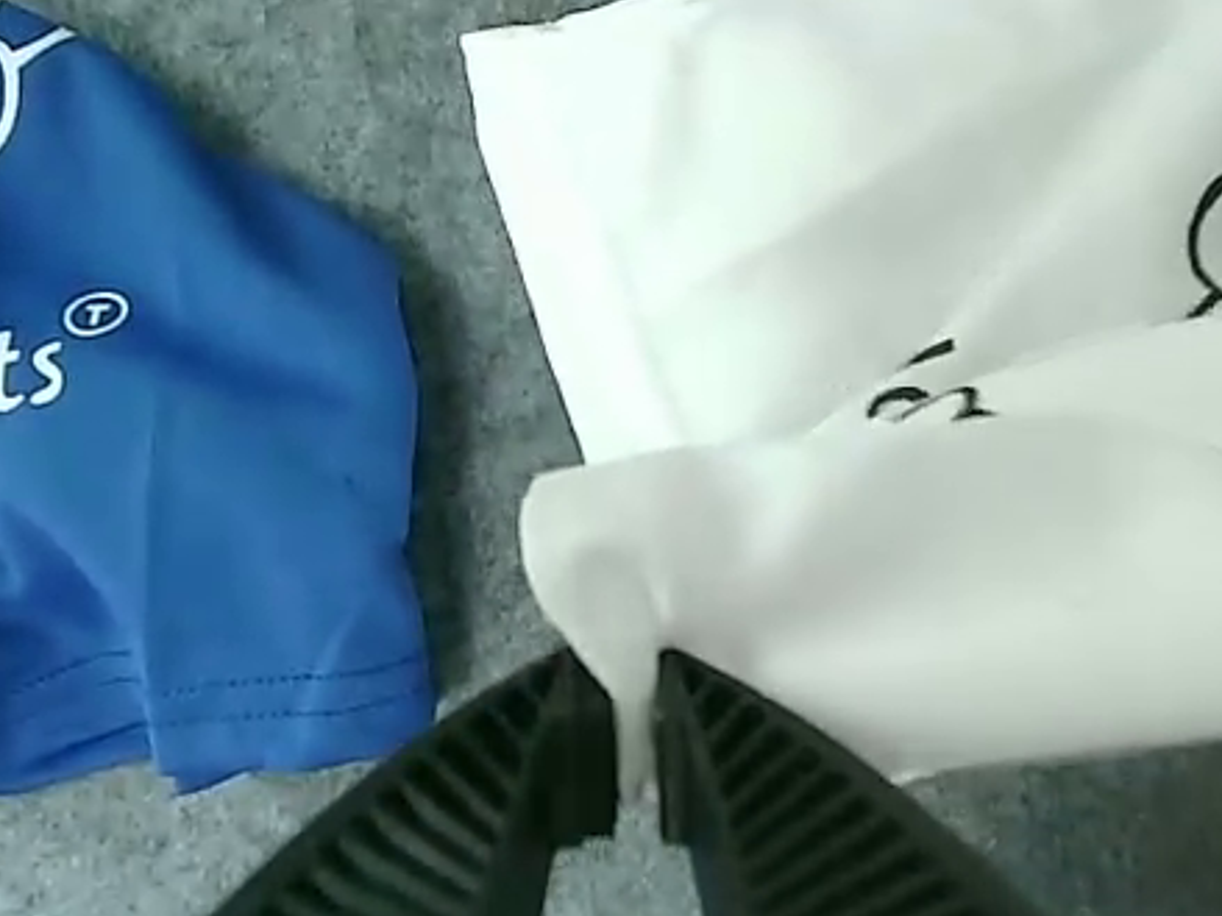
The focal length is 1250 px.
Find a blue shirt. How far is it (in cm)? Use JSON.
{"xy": [65, 505], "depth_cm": 23.5}
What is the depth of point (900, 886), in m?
0.095
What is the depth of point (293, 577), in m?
0.232
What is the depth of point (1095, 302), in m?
0.227
